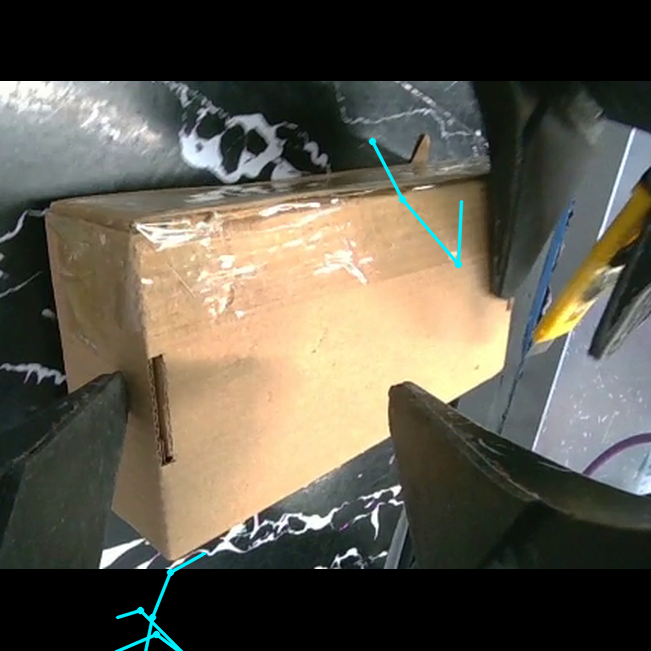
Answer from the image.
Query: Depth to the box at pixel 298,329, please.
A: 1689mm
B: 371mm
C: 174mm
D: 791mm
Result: C
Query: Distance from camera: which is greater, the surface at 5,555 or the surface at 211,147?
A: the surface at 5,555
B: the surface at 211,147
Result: B
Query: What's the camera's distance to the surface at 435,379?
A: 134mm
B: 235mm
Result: B
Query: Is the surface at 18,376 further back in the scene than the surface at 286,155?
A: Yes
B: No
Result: B
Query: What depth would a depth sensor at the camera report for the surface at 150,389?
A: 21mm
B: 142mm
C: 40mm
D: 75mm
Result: B
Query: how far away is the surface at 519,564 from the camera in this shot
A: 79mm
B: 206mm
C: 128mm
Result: A
